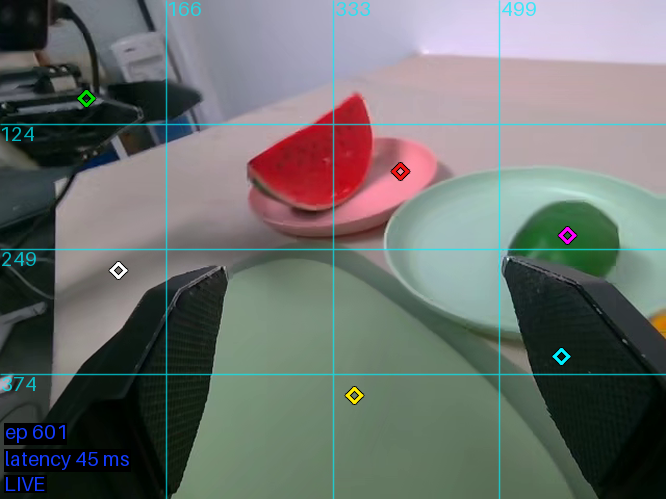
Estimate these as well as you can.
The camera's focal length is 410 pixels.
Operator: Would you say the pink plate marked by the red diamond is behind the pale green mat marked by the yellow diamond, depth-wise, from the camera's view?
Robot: Yes.
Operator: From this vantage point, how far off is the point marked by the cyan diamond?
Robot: 7.7 centimeters.
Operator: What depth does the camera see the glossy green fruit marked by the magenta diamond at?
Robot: 23.3 centimeters.
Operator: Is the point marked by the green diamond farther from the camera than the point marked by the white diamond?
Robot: No.
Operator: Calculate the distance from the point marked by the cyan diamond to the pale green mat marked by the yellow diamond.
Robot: 15.8 centimeters.
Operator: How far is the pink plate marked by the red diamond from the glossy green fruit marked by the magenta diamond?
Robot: 21.3 centimeters.
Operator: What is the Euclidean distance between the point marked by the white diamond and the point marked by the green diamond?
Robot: 19.4 centimeters.
